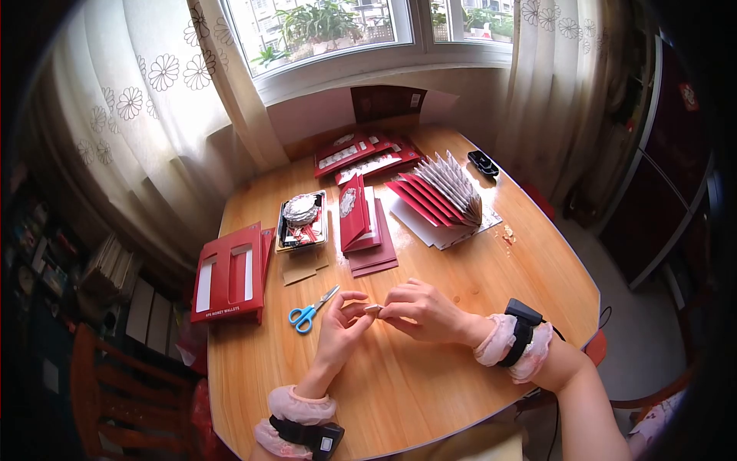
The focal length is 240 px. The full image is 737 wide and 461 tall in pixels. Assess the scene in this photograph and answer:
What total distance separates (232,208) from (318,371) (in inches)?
23.54

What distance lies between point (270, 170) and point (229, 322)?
21.87 inches

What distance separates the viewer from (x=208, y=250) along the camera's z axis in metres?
0.502

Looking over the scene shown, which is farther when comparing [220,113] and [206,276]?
[220,113]

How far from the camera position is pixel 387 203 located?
0.564m

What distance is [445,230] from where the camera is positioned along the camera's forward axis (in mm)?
482

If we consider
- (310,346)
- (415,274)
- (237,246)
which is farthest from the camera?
(237,246)

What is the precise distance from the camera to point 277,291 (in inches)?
18.35

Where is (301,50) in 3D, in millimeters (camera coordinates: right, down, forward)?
(-332, -952, 951)

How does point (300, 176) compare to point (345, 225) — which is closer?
point (345, 225)

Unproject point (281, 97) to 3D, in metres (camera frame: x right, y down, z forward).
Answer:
(-0.271, -0.435, 0.650)

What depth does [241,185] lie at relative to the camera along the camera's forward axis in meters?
0.738

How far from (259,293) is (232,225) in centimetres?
33.1

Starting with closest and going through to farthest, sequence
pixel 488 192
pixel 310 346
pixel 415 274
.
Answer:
pixel 310 346 → pixel 415 274 → pixel 488 192

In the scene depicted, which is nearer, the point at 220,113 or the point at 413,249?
the point at 413,249

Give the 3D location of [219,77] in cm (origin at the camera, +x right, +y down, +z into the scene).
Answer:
(-38.2, -40.3, 43.9)

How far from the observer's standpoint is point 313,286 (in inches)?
18.08

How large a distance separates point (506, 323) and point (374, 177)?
0.467 m

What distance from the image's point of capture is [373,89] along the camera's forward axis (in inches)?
24.91

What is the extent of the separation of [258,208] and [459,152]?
0.638 metres

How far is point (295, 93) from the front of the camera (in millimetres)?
657

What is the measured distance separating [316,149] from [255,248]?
1.397ft

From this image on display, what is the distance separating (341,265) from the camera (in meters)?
0.478
